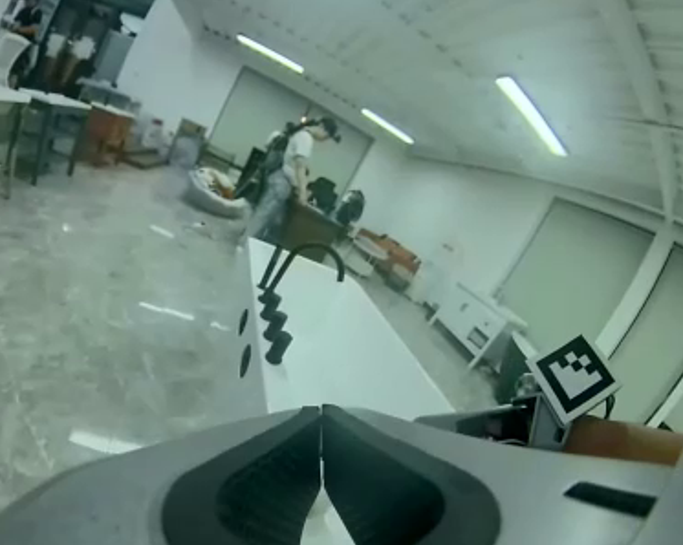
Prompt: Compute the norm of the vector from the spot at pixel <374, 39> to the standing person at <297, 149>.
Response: I'd say 6.3 ft.

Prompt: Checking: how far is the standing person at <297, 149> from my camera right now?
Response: 7.7 ft.

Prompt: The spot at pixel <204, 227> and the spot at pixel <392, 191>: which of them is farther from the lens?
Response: It would be the spot at pixel <392, 191>.

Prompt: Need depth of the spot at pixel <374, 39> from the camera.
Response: The depth is 9.0 ft.

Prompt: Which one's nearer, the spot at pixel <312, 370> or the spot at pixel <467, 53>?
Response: It looks like the spot at pixel <312, 370> is nearer.

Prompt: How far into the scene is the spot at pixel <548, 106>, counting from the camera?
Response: Around 7.4 ft.

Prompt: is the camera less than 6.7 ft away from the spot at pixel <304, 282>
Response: yep

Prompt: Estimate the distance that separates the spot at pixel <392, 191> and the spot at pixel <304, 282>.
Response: 16.8 ft or so.

